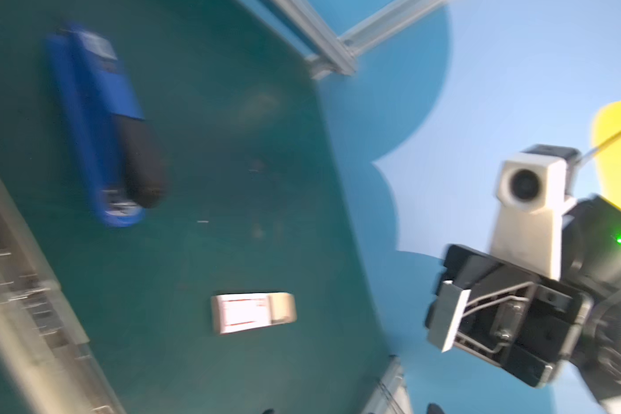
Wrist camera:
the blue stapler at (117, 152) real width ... 0.057 meters.
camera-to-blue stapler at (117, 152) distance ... 0.230 meters.
